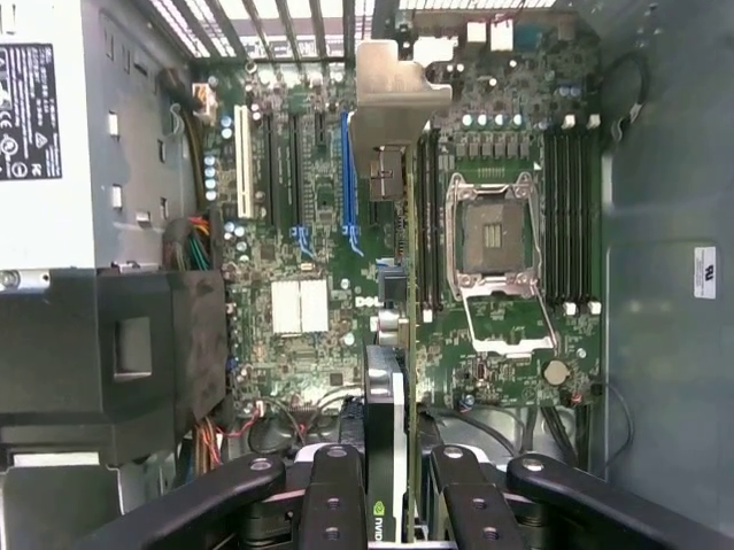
the depth at the spot at column 300, row 139? Roughly is fine. Don't use digits.
Answer:
fourteen inches
What is the distance between the camera and the motherboard at column 304, row 303? Roughly is fine. Don't use digits.
Answer:
fourteen inches
the gpu at column 386, row 395 vs the empty CPU socket at column 501, row 245, which is further away
Answer:
the empty CPU socket
Need depth of the spot at column 694, row 35 from the camera. Roughly is fine. Don't use digits.
Answer:
ten inches
I need to know which is nearer the camera, the spot at column 528, row 194 or the spot at column 91, row 164.
Answer:
the spot at column 91, row 164
Any idea how far the spot at column 91, row 164 is from the spot at column 687, row 389? Roughly is fine. Don't use digits.
Answer:
fourteen inches
Depth check: which is nearer the camera, the spot at column 687, row 389 or the spot at column 178, row 194?
Answer:
the spot at column 687, row 389
What is the distance between the camera and the spot at column 222, row 263? Roughly is fine. Don't use digits.
Answer:
fourteen inches
